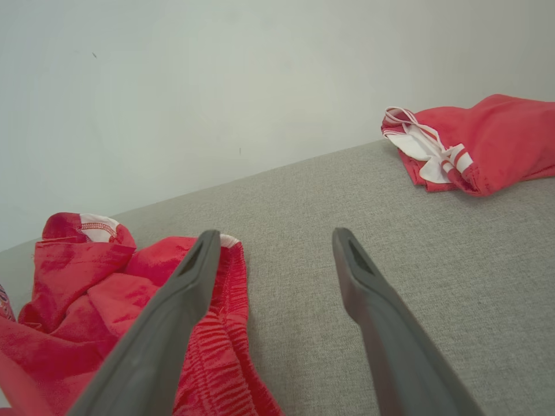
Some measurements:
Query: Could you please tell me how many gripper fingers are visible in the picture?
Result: Two gripper fingers are visible.
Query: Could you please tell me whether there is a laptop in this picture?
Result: No, there is no laptop in view.
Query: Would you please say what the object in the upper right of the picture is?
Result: It is a piece of red fabric with a white drawstring, and it looks like a garment.
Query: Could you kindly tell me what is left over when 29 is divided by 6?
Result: The remainder is 5, since 6 times 4 is 24.
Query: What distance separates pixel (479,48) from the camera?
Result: 0.511 metres
